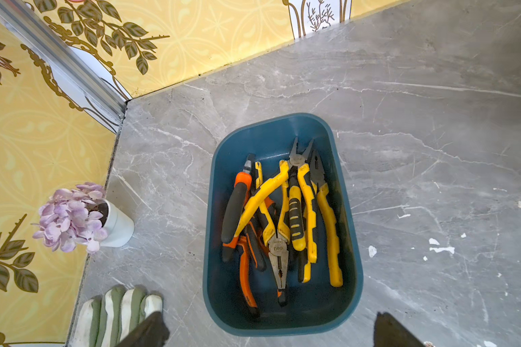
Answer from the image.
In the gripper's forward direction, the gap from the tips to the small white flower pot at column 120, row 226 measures 24.1 cm.
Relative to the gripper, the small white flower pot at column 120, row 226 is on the left.
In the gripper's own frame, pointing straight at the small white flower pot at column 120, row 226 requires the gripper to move down.
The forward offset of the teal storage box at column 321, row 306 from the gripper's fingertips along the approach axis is 11.7 cm.
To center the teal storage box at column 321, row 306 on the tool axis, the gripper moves 6.4 cm right and 13.5 cm down.
